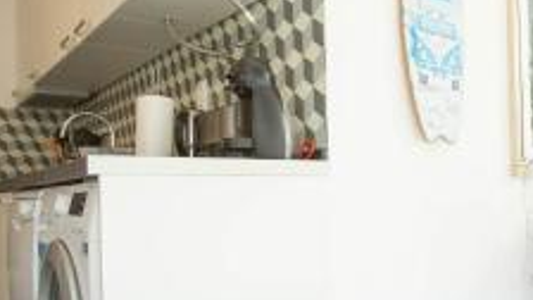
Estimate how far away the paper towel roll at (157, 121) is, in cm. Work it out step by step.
Edges: (155, 94), (154, 156)
Actual span ≈ 23.4 cm
Apparent span = √((155 − 154)² + (156 − 94)²) = 62 px
Focal length ≈ 530 px
Distance from the camera = focal length × actual span ÷ apparent span = 530 × 23.4 ÷ 62 = 200.0 cm
